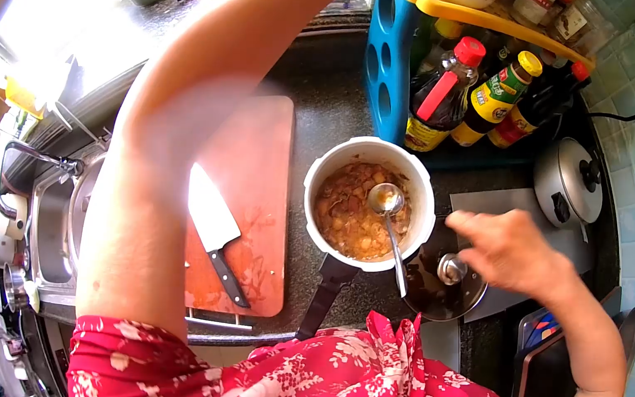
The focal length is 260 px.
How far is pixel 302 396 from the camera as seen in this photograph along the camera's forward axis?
13.1cm

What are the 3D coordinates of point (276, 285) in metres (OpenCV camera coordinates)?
(-0.068, 0.140, 0.393)

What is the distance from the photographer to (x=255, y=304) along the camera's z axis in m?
0.39

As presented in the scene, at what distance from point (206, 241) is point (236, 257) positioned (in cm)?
5.8

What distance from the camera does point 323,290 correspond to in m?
0.32

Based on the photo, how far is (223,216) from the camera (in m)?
0.41

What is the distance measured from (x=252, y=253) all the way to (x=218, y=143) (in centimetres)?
20.9

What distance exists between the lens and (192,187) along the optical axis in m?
0.42

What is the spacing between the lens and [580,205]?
32.4cm

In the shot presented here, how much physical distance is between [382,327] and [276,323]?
0.727ft

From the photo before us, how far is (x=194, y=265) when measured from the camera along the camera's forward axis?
40.1cm

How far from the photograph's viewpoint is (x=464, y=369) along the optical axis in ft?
1.21

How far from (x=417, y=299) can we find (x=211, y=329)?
403 millimetres

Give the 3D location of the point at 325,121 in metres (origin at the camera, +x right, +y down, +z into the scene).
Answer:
(0.013, -0.150, 0.481)

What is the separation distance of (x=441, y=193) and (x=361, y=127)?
0.652 feet

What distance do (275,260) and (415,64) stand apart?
39.2 centimetres

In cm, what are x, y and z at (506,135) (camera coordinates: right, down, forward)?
(36.6, -13.3, 39.1)

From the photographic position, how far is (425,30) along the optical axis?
0.30m
